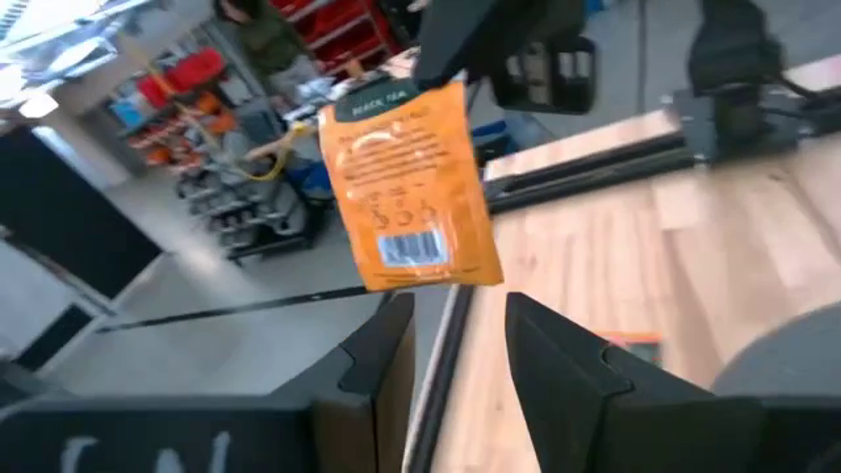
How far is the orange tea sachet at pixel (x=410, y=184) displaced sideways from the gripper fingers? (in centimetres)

Left 1.5 centimetres.

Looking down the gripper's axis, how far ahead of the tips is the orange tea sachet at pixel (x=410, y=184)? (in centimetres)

4.6 centimetres.

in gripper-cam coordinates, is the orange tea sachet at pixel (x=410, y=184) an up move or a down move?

Up.

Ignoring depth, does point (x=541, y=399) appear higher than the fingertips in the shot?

No.

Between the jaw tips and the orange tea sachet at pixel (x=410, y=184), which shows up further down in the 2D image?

The jaw tips.

